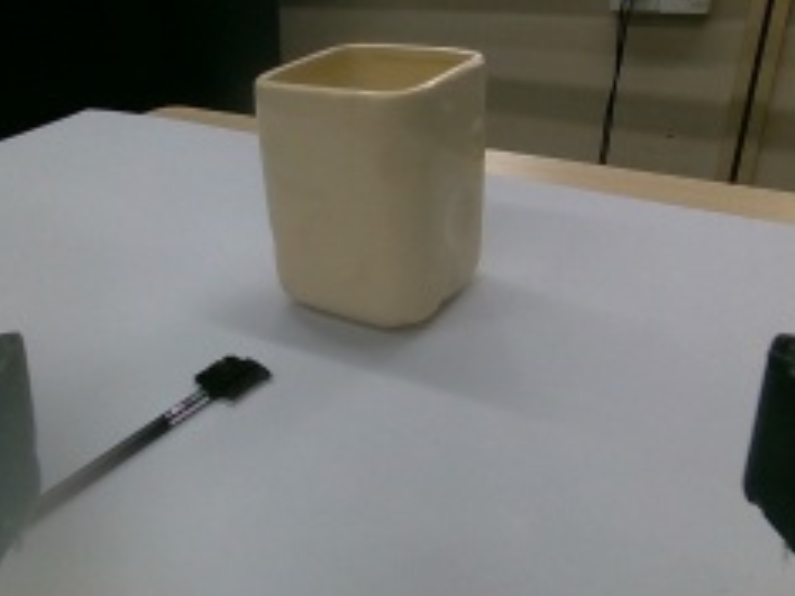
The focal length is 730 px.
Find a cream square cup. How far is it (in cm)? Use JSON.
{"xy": [368, 109], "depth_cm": 27.7}
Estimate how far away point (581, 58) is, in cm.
142.5
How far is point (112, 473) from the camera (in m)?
0.268
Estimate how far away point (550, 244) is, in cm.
39.5
